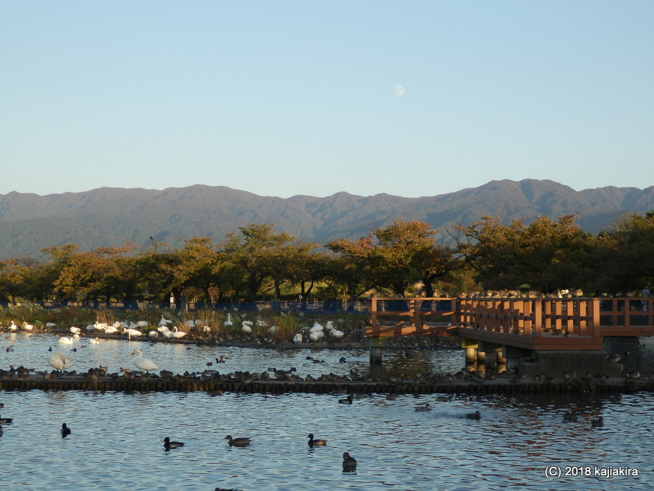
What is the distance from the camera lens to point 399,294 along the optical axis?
64.3m

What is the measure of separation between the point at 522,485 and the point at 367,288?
5696 centimetres

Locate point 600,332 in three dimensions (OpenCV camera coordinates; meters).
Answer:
(10.05, 3.18, 28.50)

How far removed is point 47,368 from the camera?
105 ft

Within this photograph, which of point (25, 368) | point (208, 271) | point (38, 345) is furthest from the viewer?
point (208, 271)

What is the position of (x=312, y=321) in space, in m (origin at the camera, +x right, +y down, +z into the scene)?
(-1.07, 5.50, 56.56)

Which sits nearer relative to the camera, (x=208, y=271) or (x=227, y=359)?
(x=227, y=359)

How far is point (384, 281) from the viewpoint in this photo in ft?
216

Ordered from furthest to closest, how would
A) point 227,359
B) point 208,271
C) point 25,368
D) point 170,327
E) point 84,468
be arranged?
point 208,271 > point 170,327 > point 227,359 > point 25,368 > point 84,468

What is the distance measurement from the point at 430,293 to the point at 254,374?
4266 cm

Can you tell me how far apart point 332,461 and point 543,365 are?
1129 cm

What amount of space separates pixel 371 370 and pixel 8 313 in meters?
43.7

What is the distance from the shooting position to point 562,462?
1560cm

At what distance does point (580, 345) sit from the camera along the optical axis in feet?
81.9

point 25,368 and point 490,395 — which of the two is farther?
point 25,368

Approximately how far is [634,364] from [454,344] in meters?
11.6

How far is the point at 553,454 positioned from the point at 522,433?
2.01m

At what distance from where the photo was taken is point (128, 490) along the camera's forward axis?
45.3 ft

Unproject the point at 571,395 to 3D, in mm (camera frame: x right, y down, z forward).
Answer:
(7349, 4496, 23359)

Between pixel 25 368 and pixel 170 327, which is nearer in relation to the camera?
pixel 25 368

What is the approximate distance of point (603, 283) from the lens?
46.1m

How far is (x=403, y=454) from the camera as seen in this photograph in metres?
16.4

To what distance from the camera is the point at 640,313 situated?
2956 centimetres
